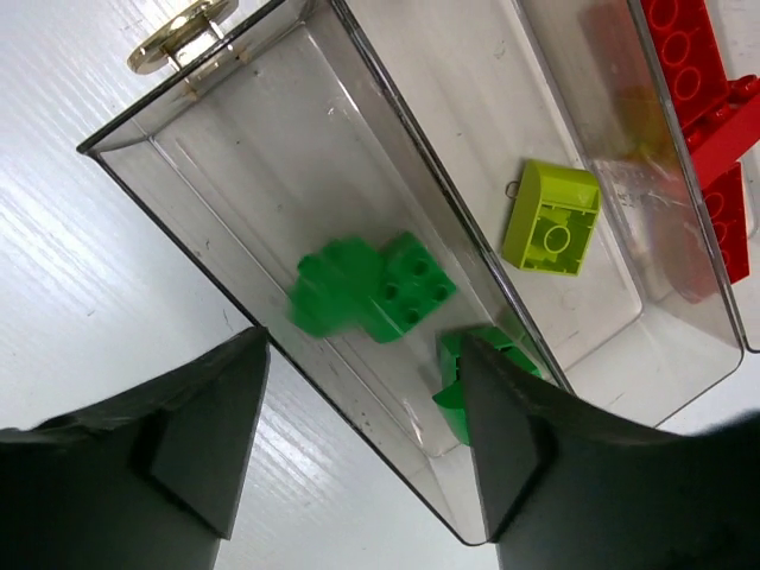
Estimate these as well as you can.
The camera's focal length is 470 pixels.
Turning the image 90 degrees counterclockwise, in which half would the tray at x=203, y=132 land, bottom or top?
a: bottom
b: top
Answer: a: bottom
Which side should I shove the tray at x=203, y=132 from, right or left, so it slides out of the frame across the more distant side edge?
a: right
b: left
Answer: b: left
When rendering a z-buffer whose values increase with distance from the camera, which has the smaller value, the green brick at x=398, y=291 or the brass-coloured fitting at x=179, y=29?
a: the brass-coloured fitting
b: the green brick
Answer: a: the brass-coloured fitting
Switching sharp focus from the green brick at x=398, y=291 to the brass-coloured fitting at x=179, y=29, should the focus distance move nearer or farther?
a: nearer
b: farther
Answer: a: nearer
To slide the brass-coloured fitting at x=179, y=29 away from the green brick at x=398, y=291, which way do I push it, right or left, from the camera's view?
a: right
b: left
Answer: b: left
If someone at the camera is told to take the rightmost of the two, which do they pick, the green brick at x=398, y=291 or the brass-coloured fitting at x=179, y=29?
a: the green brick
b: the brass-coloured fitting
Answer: a: the green brick
